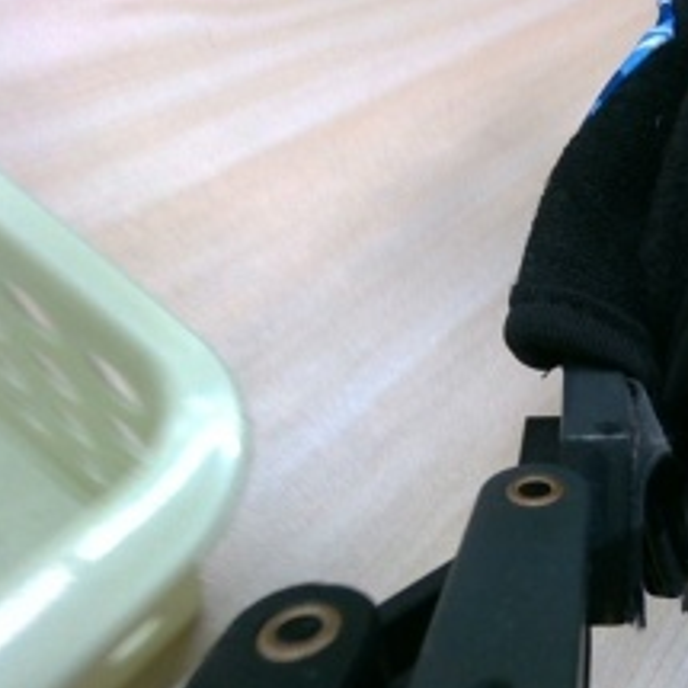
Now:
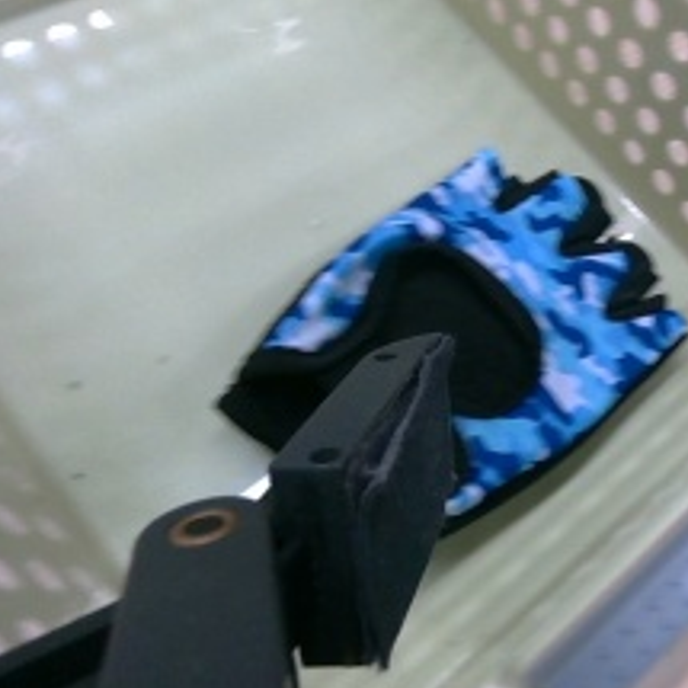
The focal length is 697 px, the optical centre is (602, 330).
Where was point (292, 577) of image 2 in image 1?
on the gripper
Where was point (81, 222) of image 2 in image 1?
out of view
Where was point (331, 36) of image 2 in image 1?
out of view
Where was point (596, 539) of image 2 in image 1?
out of view
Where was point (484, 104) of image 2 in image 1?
out of view
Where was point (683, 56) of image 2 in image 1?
out of view
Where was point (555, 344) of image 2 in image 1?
out of view
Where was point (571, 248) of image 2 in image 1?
out of view
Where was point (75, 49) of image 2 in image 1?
out of view
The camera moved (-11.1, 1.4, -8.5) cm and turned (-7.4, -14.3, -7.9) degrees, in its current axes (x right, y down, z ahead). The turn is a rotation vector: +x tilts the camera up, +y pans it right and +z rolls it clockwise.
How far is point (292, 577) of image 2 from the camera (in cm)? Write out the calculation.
Same point in image 1: it moves with the camera, so can't triangulate
Depth by eye ≈ 6.7 cm
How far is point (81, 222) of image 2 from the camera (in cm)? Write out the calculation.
Same point in image 1: out of view, so can't triangulate
Depth by eye ≈ 21.1 cm
